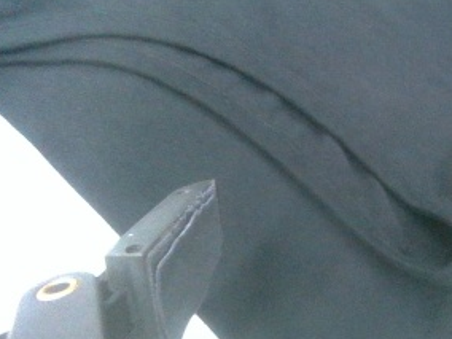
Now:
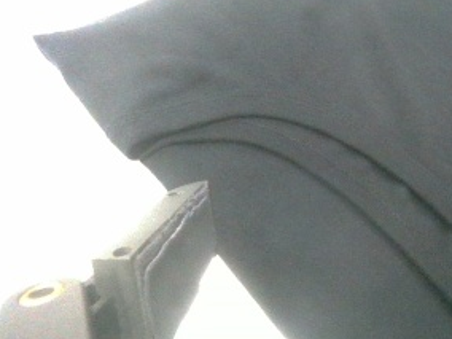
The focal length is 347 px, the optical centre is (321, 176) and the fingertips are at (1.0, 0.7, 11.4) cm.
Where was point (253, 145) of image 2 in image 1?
[107, 65]
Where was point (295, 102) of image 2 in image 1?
[156, 21]
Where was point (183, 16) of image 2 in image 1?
out of view
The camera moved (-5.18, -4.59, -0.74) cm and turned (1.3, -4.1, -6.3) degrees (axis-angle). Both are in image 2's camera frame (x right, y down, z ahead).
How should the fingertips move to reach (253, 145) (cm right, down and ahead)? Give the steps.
Same point in image 1: (107, 65)
Lens distortion: small
With the camera's turn undone = (107, 65) rotated by (-1.3, 4.1, 6.3) degrees = (153, 57)
Parallax in x = 153 − 253 = -100 px
Pixels from centre = 153 − 321 = -168 px
Depth = (focal length × move right − pixels from centre × move ahead) ÷ parallax = (347 × (-5.18) − (-168) × (-0.74)) ÷ (-100) = (-1797.46 − 124.32) ÷ (-100) = -1921.78 ÷ (-100) = 19.2 cm
Right of the camera = (x − centre x) × depth ÷ focal length = (253 − 321) × 19.2 ÷ 347 = -3.8 cm
Down from the camera = (y − centre y) × depth ÷ focal length = (145 − 176) × 19.2 ÷ 347 = -1.7 cm
Offset = (right, down, depth) − fingertips = (-3.8, -1.7, 19.2) − (1.0, 0.7, 11.4) = (-4.8, -2.4, 7.8) cm
If I closed now, would that point be between the fingertips? no
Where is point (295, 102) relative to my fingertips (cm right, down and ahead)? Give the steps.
Same point in image 1: (156, 21)
Lens distortion: small
With the camera's turn undone = (156, 21) rotated by (-1.3, 4.1, 6.3) degrees = (204, 20)
Parallax in x = 204 − 295 = -91 px
Pixels from centre = 204 − 321 = -117 px
Depth = (focal length × move right − pixels from centre × move ahead) ÷ parallax = (347 × (-5.18) − (-117) × (-0.74)) ÷ (-91) = (-1797.46 − 86.58) ÷ (-91) = -1884.04 ÷ (-91) = 20.7 cm
Right of the camera = (x − centre x) × depth ÷ focal length = (295 − 321) × 20.7 ÷ 347 = -1.6 cm
Down from the camera = (y − centre y) × depth ÷ focal length = (102 − 176) × 20.7 ÷ 347 = -4.4 cm
Offset = (right, down, depth) − fingertips = (-1.6, -4.4, 20.7) − (1.0, 0.7, 11.4) = (-2.6, -5.1, 9.3) cm
If I closed now, would that point be between the fingertips? no
